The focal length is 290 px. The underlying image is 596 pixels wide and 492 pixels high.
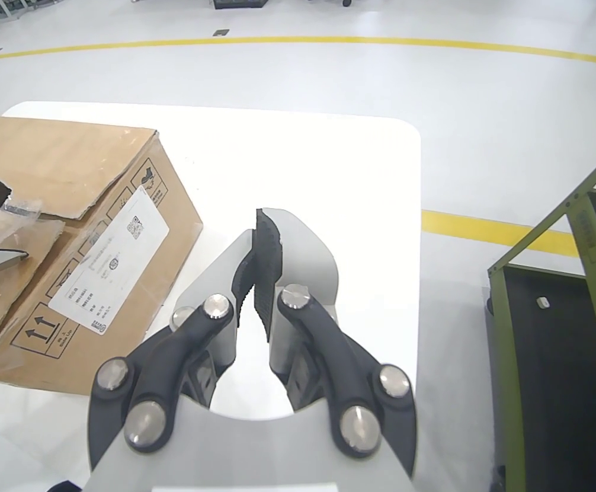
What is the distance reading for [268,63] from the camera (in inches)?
70.91

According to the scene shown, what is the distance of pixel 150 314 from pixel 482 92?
6.343ft

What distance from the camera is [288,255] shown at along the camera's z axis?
101mm

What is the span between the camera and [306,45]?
1893 millimetres

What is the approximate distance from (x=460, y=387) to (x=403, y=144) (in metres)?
0.72

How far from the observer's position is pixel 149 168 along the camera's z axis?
25.9 centimetres

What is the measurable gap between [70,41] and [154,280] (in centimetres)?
336.0

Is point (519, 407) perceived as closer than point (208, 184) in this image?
No

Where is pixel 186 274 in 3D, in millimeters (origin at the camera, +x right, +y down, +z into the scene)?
(-145, 36, 358)

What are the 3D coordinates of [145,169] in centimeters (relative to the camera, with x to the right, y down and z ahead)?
(-14.7, -7.3, 25.5)

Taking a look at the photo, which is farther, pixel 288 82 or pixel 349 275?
pixel 288 82

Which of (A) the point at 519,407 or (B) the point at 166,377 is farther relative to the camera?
(A) the point at 519,407

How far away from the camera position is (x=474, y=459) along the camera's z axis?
74.2cm

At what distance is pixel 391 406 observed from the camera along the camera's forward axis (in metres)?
0.07

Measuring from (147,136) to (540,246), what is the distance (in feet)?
4.23

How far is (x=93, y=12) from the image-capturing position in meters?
2.58

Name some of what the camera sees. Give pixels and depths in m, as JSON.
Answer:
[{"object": "white label", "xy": [119, 261], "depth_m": 0.253}, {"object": "olive-green cart", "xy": [542, 285], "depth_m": 0.832}]

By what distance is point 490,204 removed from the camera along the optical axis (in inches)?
46.31
